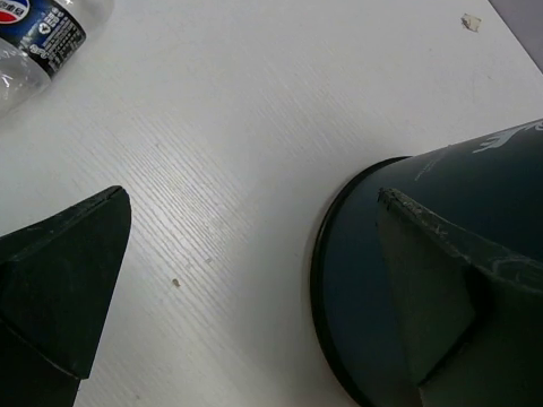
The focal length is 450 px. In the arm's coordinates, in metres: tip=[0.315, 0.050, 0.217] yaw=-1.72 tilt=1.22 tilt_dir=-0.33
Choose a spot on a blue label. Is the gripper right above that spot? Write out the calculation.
Blue label: pixel (25, 18)
Where the gripper would land: (144, 242)
Gap right in the image ≈ -0.096 m
Gap up in the image ≈ 0.131 m
Image right, in the arm's axes = (cos(yaw), sin(yaw)) = (cos(-1.72), sin(-1.72)) = (-0.149, -0.989)
Image up, in the arm's axes = (-sin(yaw), cos(yaw)) = (0.989, -0.149)
Move = gap right × image right + gap up × image up = -0.096 × (-0.149, -0.989) + 0.131 × (0.989, -0.149) = (0.144, 0.075) m
Goal = tip + move = (0.315, 0.050) + (0.144, 0.075) = (0.459, 0.125) m
Distance to move = √(0.144² + 0.075²) = 0.162 m
Lined up (within 0.02 m)? 0.162 ≥ 0.02, so no
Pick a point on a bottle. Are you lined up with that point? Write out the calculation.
Bottle: pixel (8, 58)
Where the gripper would land: (144, 242)
Gap right in the image ≈ -0.102 m
Gap up in the image ≈ 0.105 m
Image right, in the arm's axes = (cos(yaw), sin(yaw)) = (cos(-1.72), sin(-1.72)) = (-0.149, -0.989)
Image up, in the arm's axes = (-sin(yaw), cos(yaw)) = (0.989, -0.149)
Move = gap right × image right + gap up × image up = -0.102 × (-0.149, -0.989) + 0.105 × (0.989, -0.149) = (0.119, 0.085) m
Goal = tip + move = (0.315, 0.050) + (0.119, 0.085) = (0.434, 0.135) m
Distance to move = √(0.119² + 0.085²) = 0.146 m
Lined up (within 0.02 m)? 0.146 ≥ 0.02, so no
